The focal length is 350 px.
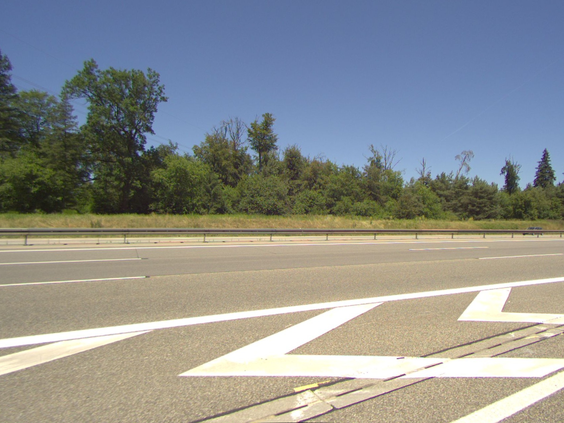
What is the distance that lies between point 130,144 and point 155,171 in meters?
6.37

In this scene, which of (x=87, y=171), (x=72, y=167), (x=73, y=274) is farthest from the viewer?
(x=87, y=171)

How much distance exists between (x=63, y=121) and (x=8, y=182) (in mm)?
11234

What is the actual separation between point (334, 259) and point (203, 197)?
54794 millimetres

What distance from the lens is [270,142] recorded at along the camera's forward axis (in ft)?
258

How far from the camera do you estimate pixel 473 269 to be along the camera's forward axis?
30.8 ft

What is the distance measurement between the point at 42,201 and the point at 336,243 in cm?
4995

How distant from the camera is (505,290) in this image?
6.82 metres

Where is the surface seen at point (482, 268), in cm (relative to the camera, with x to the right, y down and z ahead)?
(567, 153, 951)

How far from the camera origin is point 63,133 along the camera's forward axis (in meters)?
53.9

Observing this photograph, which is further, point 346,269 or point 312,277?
point 346,269

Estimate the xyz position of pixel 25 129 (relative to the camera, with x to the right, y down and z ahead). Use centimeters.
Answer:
(-4454, -1381, 6308)

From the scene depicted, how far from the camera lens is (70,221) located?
40.4 metres

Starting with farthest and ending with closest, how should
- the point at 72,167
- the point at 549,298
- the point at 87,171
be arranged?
the point at 87,171 → the point at 72,167 → the point at 549,298

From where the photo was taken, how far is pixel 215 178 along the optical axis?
215 ft

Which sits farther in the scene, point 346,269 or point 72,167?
point 72,167

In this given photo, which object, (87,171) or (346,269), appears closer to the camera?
(346,269)

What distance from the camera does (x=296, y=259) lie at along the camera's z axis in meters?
11.3

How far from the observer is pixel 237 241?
18122 millimetres

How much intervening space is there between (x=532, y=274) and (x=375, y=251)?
235 inches

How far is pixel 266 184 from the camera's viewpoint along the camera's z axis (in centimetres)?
6445

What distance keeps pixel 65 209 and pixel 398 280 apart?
54661 millimetres

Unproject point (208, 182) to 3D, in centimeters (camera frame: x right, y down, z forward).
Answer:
(-1355, -509, 6527)
